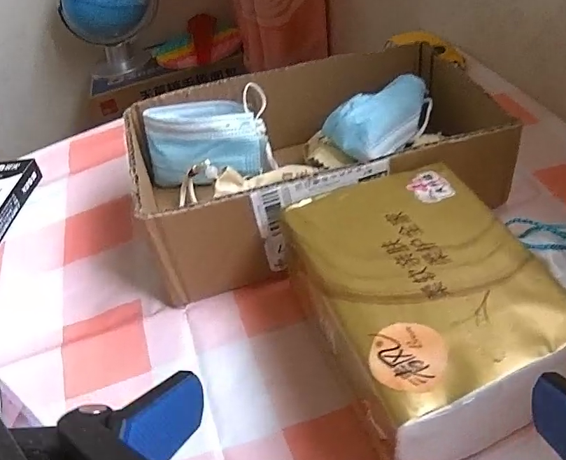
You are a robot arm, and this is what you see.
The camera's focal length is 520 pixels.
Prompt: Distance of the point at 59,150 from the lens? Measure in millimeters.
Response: 461

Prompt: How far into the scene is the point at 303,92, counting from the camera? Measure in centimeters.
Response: 37.5

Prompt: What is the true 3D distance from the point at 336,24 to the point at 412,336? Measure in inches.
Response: 31.0

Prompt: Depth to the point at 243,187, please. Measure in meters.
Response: 0.315

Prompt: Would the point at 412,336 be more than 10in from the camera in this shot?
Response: no

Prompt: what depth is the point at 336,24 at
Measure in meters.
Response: 0.864

